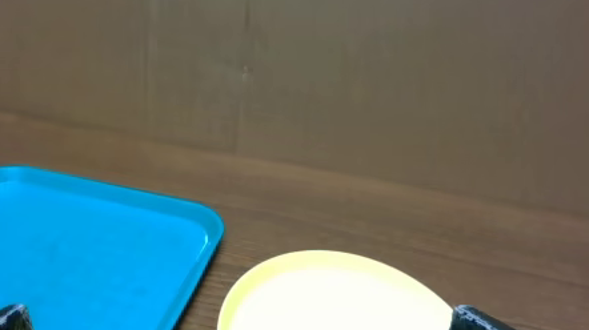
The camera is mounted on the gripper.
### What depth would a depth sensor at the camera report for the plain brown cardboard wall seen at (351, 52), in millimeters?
579mm.

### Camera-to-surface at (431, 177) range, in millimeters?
628mm.

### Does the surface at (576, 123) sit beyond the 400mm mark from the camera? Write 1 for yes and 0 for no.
1

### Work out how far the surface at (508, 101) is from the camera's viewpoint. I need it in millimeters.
580mm.

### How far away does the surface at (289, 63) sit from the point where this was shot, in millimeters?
594mm.

